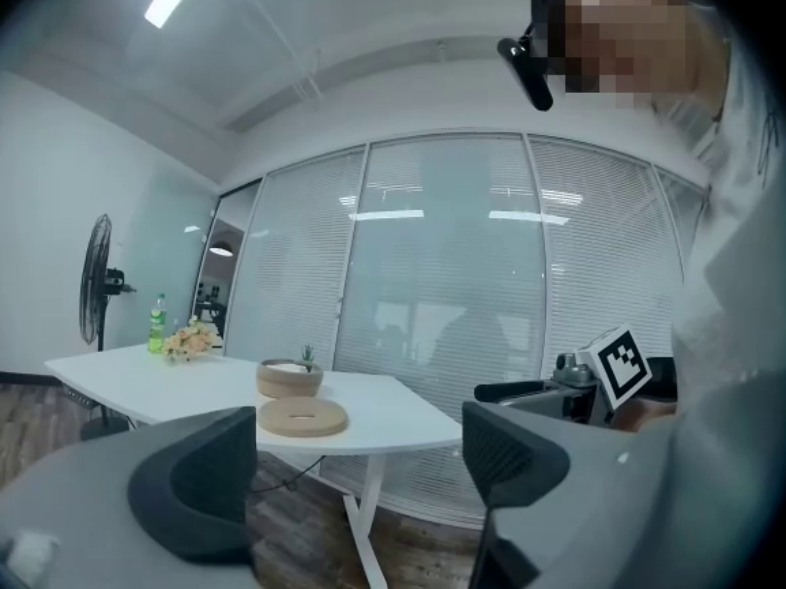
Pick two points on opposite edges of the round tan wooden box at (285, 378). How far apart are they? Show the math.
True size ≈ 19.6 cm
Edges: (256, 378), (322, 378)
Apparent size = 322 − 256 = 66 px
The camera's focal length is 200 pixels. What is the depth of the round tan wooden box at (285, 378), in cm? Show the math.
Depth = focal length × true size / apparent size = 200 × 19.6 / 66 = 59.4 cm
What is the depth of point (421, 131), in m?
1.154
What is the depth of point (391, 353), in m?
1.062
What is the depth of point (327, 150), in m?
1.443
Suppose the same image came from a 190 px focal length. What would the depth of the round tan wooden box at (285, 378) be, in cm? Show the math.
Depth = focal length × true size / apparent size = 190 × 19.6 / 66 = 56.4 cm
